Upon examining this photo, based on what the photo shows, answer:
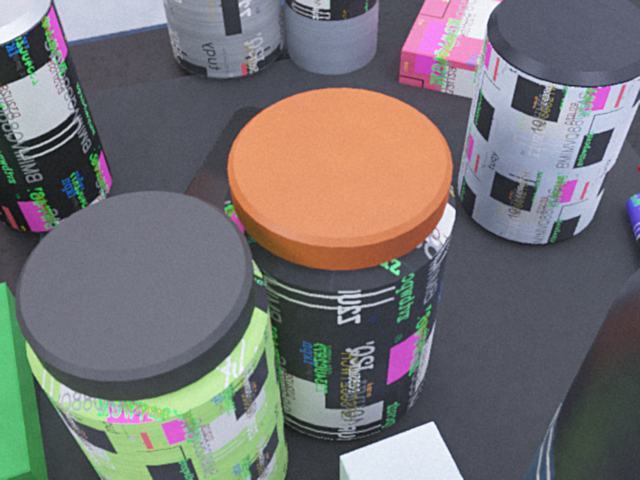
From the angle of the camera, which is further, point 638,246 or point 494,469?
point 638,246

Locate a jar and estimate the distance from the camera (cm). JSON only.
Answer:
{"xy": [156, 340], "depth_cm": 19.0}

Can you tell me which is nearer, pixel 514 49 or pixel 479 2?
pixel 514 49

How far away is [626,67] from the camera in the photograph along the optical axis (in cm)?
29.9

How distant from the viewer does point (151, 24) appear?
5.334 feet

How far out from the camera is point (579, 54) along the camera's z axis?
0.999 feet

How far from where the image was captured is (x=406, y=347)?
267 mm

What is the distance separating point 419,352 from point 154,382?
0.407 ft

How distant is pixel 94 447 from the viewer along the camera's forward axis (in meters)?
0.22

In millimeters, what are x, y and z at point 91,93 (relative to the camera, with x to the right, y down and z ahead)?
(-146, -94, 467)

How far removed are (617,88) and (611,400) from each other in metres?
0.21

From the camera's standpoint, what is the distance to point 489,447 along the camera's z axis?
311 millimetres

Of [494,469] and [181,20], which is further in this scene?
[181,20]

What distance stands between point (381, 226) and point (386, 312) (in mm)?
37

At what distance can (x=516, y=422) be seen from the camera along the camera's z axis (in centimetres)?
31.8

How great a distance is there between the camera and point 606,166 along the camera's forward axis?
0.34 metres

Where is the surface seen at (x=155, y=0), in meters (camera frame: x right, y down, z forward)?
(-0.357, -0.519, 1.586)

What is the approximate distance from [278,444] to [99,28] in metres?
1.50
